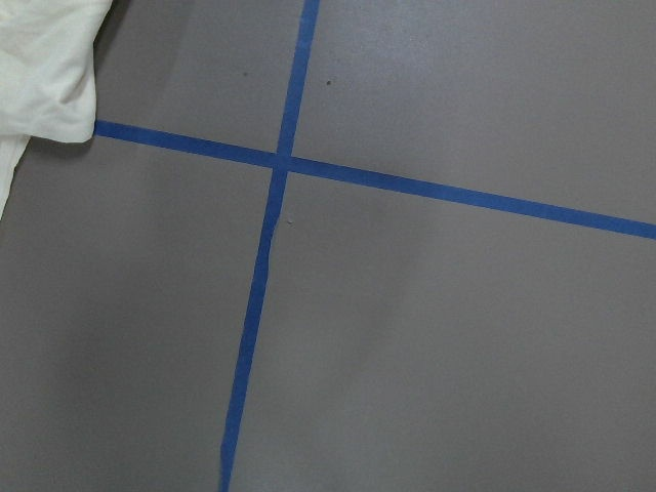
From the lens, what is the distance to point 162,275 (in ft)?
1.00

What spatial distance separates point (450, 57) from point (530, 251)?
0.14 meters

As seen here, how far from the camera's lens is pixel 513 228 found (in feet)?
1.06

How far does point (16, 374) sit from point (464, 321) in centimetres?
29.2

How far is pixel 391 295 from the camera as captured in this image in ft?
1.04

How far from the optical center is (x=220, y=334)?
1.013 ft

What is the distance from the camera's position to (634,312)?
1.079 ft

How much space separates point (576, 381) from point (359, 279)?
16.7 cm

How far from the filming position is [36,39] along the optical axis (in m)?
0.28

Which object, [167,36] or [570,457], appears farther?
[570,457]

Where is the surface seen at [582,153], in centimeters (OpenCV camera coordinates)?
(17.4, -6.3, 32.5)

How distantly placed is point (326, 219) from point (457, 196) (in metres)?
0.09

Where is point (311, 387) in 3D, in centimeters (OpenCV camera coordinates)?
(-1.2, 9.5, 31.3)

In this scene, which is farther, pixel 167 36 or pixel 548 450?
pixel 548 450

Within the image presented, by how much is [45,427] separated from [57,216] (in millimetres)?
135

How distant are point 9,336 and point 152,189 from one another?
13.0cm

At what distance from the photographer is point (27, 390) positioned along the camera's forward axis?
0.30 metres

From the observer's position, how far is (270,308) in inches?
12.24

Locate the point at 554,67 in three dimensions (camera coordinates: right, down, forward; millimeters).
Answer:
(154, -121, 323)

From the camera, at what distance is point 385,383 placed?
0.32m
